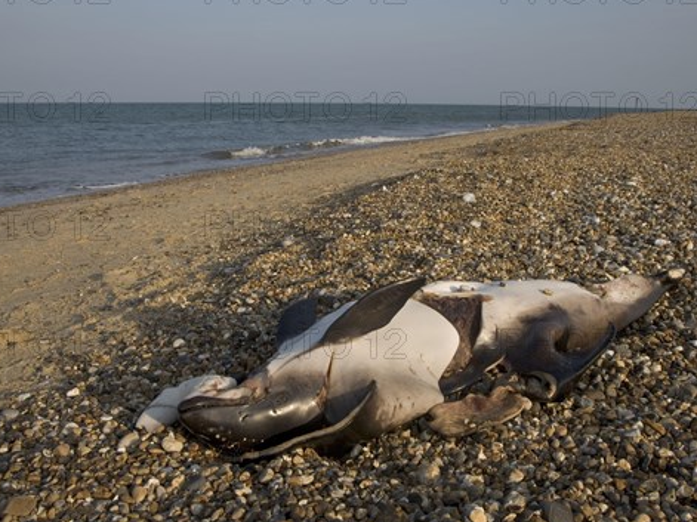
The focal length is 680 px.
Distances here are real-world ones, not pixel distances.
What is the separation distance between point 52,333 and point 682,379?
5.23m

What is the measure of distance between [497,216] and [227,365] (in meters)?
4.28

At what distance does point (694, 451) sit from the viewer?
3630mm

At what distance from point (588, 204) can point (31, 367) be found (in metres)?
6.50

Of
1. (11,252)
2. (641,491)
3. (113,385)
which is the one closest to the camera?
(641,491)

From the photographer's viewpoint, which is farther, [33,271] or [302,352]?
[33,271]

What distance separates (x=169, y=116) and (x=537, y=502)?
62.9 m

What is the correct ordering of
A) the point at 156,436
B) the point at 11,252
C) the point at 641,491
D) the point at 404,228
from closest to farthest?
the point at 641,491 < the point at 156,436 < the point at 404,228 < the point at 11,252

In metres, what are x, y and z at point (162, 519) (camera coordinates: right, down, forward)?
(-0.95, 1.31, 3.46)

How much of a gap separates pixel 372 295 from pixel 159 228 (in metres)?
6.66

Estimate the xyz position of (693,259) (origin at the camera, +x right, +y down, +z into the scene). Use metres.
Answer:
(3.27, -0.01, 6.47)

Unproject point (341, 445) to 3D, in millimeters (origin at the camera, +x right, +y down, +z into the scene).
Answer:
(-43, 1081, 3986)

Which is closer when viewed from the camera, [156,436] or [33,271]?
[156,436]

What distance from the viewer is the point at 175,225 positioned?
10416mm

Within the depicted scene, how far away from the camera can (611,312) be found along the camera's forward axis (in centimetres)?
518

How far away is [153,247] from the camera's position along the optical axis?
914cm

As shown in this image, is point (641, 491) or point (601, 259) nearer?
point (641, 491)

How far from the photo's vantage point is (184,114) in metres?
66.3

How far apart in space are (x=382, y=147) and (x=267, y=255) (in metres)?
20.3

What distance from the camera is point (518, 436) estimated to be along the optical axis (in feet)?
13.0

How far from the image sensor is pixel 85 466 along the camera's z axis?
3.96 metres

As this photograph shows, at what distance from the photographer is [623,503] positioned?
326cm

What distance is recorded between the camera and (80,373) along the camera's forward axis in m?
5.30
